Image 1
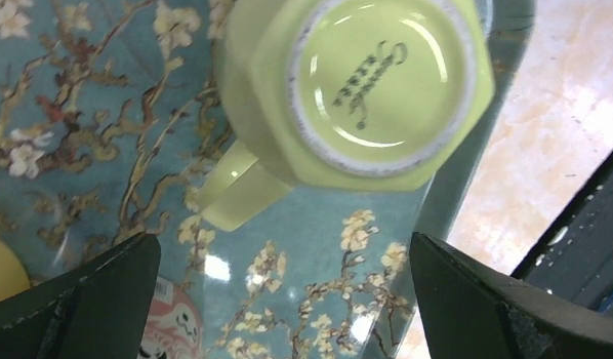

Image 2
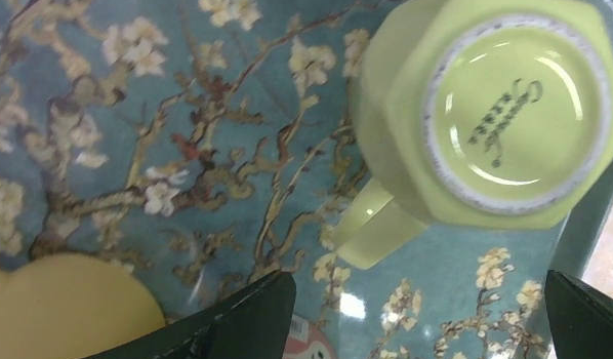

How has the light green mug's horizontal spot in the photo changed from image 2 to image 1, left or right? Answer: Left
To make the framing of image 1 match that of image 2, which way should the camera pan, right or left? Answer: Left
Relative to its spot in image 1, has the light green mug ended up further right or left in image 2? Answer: Right
